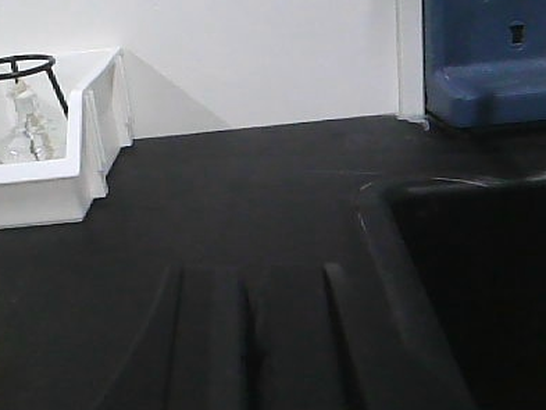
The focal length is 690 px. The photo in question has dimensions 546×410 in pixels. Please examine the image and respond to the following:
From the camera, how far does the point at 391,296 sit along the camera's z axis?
0.464 meters

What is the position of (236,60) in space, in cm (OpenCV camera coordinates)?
(-4.1, -16.5, 77.0)

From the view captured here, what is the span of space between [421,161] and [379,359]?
0.585 metres

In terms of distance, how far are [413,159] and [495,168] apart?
7.6 centimetres

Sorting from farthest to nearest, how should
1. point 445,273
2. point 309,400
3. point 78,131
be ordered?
point 445,273 > point 78,131 > point 309,400

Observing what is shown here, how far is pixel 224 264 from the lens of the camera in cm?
52.6

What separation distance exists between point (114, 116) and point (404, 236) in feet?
1.113

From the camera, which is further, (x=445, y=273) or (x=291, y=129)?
(x=291, y=129)

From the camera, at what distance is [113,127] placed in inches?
28.77

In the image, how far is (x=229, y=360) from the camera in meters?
0.091

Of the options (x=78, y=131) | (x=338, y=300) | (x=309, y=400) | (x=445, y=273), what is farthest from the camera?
(x=445, y=273)

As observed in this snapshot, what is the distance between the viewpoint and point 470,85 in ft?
2.306

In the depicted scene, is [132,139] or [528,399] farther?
[132,139]

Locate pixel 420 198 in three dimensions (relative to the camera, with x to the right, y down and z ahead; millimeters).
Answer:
(126, -7, 597)

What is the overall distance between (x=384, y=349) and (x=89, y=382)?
352 mm

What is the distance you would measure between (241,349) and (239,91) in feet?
2.327

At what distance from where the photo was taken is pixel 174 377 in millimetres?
89

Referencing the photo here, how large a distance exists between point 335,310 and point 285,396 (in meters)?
0.021

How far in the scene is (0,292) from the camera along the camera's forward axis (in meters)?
0.517

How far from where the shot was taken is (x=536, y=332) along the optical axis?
2.183 feet

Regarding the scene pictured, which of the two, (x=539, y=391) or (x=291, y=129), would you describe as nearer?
(x=539, y=391)

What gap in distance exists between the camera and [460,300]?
0.652 metres

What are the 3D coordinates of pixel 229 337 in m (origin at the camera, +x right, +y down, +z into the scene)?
(-0.006, 0.018, 0.096)
